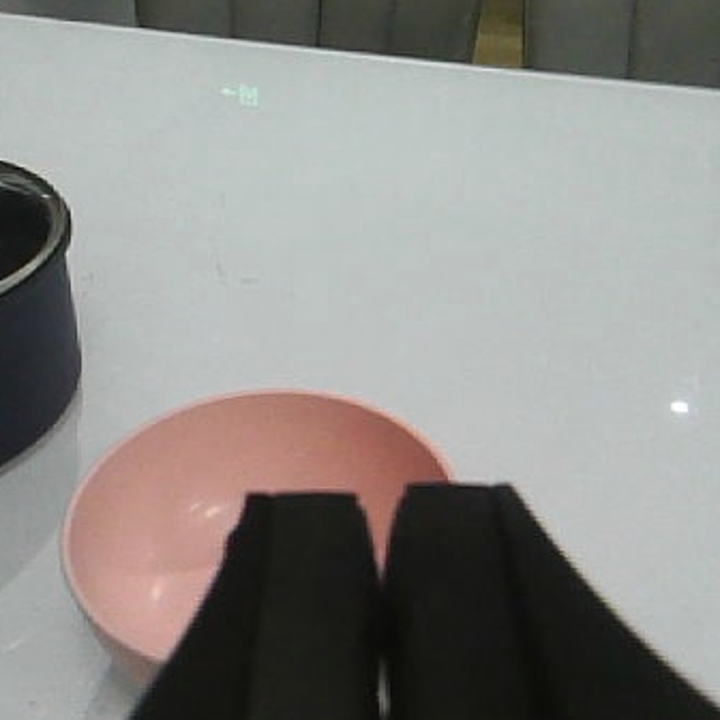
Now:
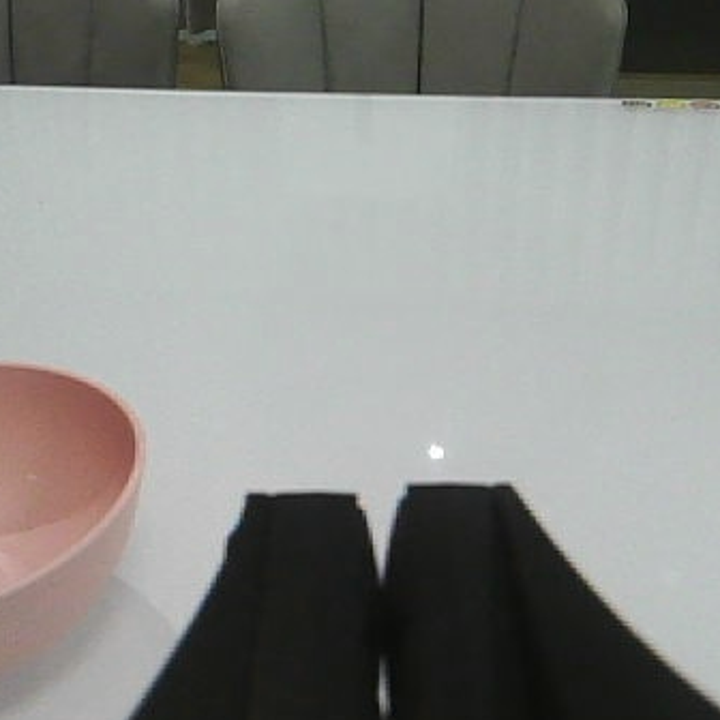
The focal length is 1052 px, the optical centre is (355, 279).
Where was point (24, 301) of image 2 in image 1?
[334, 297]
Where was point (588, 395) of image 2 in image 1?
out of view
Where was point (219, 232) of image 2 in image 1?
[520, 241]
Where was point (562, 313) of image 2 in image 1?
out of view
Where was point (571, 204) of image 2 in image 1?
out of view
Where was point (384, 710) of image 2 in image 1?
on the gripper
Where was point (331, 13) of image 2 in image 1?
out of view
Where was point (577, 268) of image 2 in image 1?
out of view
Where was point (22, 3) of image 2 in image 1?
out of view
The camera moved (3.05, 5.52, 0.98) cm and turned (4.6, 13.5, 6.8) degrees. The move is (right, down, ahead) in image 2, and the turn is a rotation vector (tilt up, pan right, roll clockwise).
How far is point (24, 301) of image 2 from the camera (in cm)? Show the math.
Same point in image 1: (334, 297)
Lens distortion: small
Without the rotation = (334, 297) rotated by (-4.6, -13.5, -6.8) degrees = (87, 402)
Disparity in y = 402 - 301 = 101 px
Pixels from centre = 402 - 279 = 123 px
Depth = (focal length × move down - pixels from centre × move ahead) / disparity = (1052 × 5.52 - 123 × 0.98) / 101 = (5807.04 - 120.54) / 101 = 5686.5 / 101 = 56.3 cm
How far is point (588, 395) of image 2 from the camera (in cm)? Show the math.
Same point in image 1: out of view, so can't triangulate
Depth ≈ 47.9 cm
